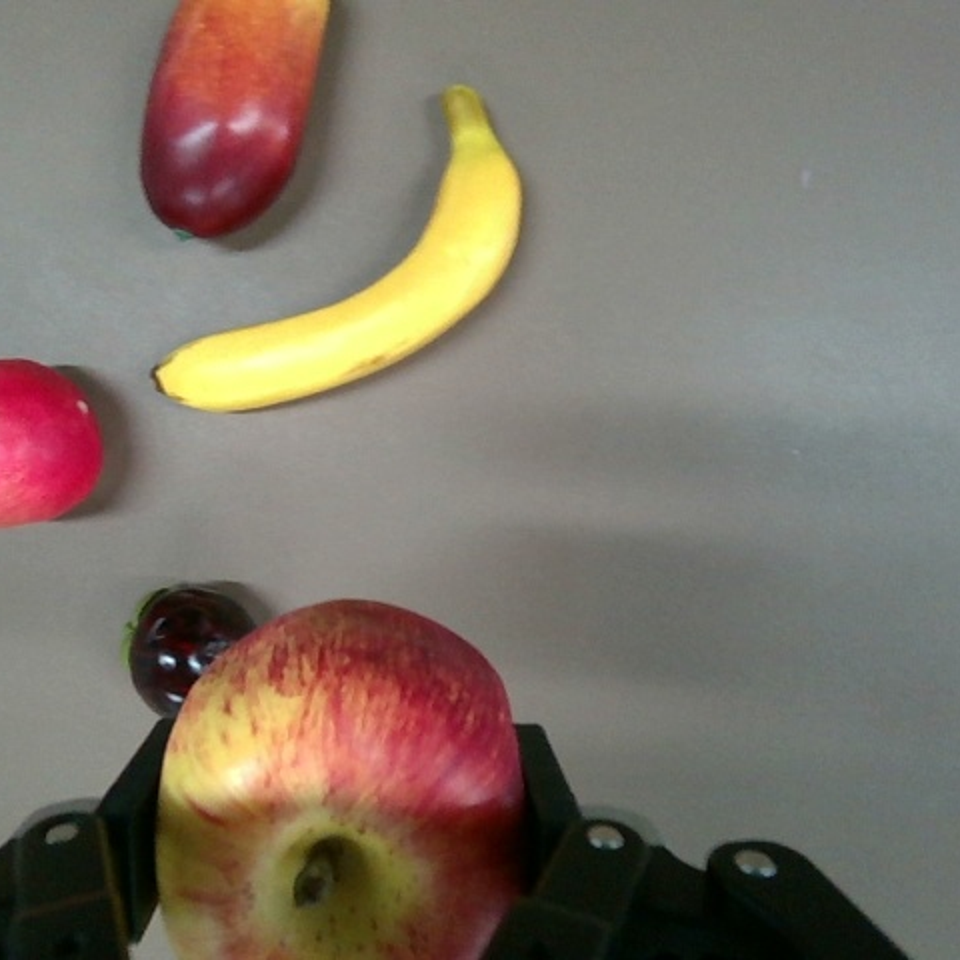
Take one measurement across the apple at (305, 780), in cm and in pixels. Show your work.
Physical size ~ 6.2 cm
Edges: (161, 780), (521, 780)
Size in pixels = 521 - 161 = 360 px
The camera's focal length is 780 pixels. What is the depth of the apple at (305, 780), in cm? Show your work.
Depth = focal length * physical size / size in pixels = 780 * 6.2 / 360 = 13.4 cm
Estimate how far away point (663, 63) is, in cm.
34.3
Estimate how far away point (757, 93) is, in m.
0.34
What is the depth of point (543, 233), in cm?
35.6
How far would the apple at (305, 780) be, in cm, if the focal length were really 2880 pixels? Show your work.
Depth = focal length * physical size / size in pixels = 2880 * 6.2 / 360 = 49.6 cm
